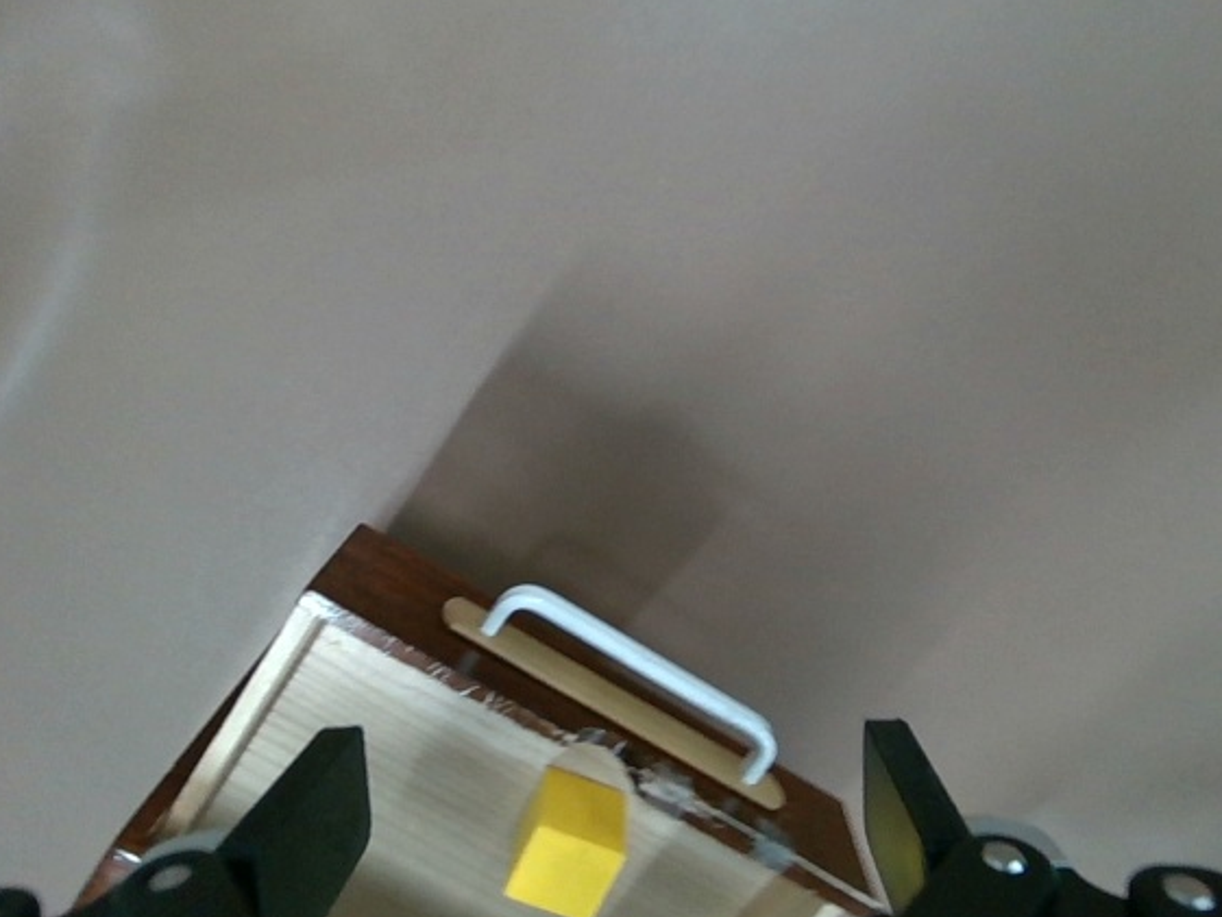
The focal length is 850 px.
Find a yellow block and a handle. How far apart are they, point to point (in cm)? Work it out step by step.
Yellow block: at (569, 857), depth ≈ 42.9 cm
Handle: at (521, 600), depth ≈ 40.7 cm
Offset across the image ≈ 13.8 cm
Depth offset = 42.9 - 40.7 = 2.2 cm
Total distance = √(offset across the image² + depth offset²) = √(13.8² + 2.2²) = 14.0 cm
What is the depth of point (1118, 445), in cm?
53.2
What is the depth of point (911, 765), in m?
0.129
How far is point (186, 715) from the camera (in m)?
0.595
